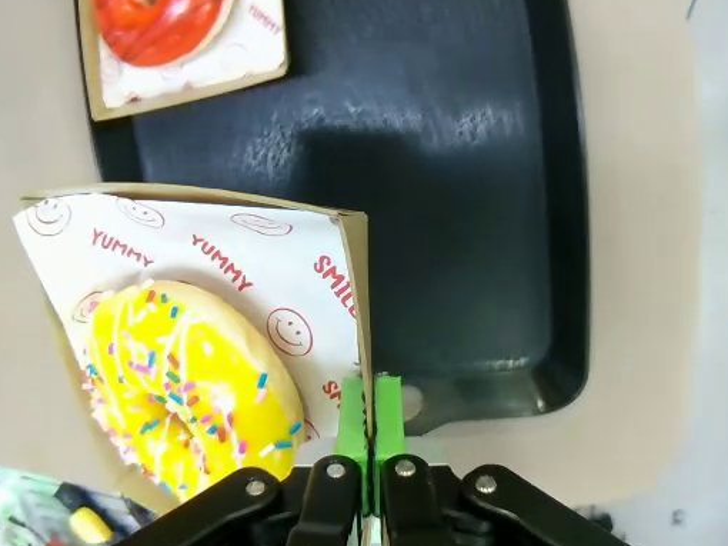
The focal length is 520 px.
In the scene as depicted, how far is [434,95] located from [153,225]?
0.184 meters

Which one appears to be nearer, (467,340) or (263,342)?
(263,342)

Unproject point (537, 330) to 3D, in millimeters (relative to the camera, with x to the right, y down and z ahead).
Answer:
(107, 36, 306)

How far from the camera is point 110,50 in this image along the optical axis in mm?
261

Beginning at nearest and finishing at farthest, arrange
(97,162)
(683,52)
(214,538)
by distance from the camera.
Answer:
(214,538)
(683,52)
(97,162)

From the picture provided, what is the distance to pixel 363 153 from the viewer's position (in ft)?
0.954

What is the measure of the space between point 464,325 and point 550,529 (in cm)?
23.0

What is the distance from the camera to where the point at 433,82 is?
0.891ft

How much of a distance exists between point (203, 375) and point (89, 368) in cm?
5.6

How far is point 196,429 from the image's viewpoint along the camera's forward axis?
0.504ft

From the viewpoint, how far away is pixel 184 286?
0.482ft

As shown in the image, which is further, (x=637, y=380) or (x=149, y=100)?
(x=637, y=380)

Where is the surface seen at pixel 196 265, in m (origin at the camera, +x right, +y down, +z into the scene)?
(-0.049, -0.002, 0.147)

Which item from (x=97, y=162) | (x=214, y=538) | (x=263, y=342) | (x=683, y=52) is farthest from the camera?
(x=97, y=162)

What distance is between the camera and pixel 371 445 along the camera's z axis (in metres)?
0.119

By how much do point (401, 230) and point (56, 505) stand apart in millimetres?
750

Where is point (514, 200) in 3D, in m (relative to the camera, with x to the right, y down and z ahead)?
(0.086, -0.041, 0.284)

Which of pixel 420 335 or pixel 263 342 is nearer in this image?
pixel 263 342

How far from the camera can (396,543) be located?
7.9 cm

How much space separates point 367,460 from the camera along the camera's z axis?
11.2 centimetres

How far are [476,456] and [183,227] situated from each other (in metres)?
0.281

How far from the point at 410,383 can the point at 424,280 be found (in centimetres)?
7.1

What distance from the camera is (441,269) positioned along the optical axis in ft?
0.998
